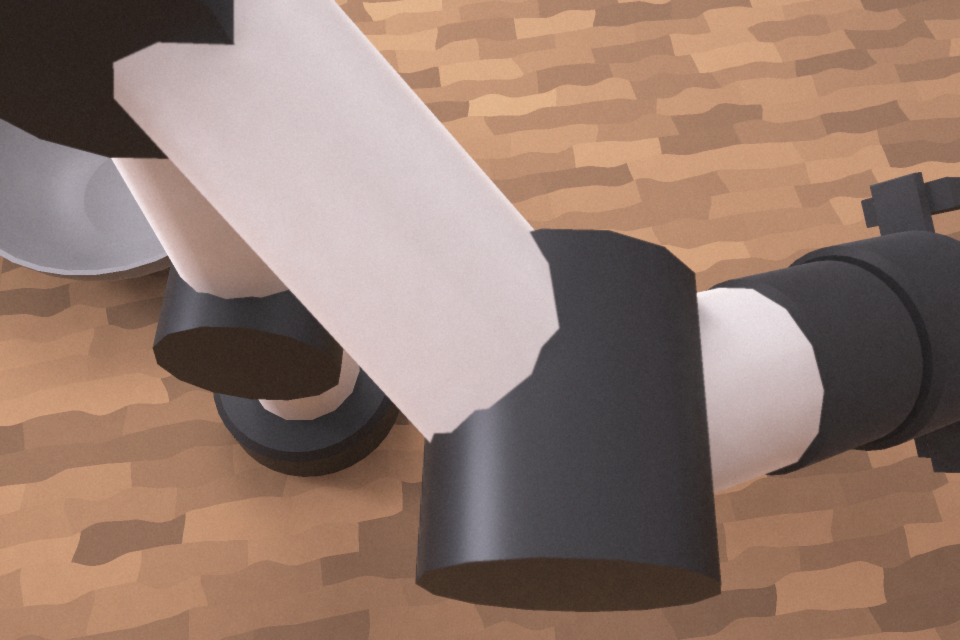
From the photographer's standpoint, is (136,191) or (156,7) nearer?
(156,7)

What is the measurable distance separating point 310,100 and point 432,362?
67mm

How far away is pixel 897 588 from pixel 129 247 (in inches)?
18.84

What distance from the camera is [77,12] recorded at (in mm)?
192

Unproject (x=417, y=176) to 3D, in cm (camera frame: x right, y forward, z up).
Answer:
(-1.5, 20.7, 3.4)

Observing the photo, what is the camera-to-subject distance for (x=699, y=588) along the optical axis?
21.5cm

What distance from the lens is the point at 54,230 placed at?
541 mm

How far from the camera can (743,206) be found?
0.560 meters

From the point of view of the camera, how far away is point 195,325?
33.4 centimetres

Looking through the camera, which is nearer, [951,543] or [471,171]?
[471,171]

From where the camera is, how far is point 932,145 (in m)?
0.581

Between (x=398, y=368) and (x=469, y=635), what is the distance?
27.5cm

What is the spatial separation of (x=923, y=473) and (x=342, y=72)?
0.415 m

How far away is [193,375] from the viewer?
0.377m

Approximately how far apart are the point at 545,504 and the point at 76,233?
452 millimetres

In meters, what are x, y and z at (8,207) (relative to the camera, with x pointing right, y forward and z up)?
(-0.285, 0.530, 0.068)

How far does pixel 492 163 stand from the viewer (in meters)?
0.576

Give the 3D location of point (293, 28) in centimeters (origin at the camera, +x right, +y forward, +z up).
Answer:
(-4.3, 20.3, 6.8)

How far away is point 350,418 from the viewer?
460 millimetres

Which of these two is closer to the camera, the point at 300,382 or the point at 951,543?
the point at 300,382

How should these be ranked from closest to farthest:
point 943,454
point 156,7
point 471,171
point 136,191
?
1. point 156,7
2. point 471,171
3. point 136,191
4. point 943,454

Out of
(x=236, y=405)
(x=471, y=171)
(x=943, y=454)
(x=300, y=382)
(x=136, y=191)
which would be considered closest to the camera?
(x=471, y=171)

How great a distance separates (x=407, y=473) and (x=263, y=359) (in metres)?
0.150
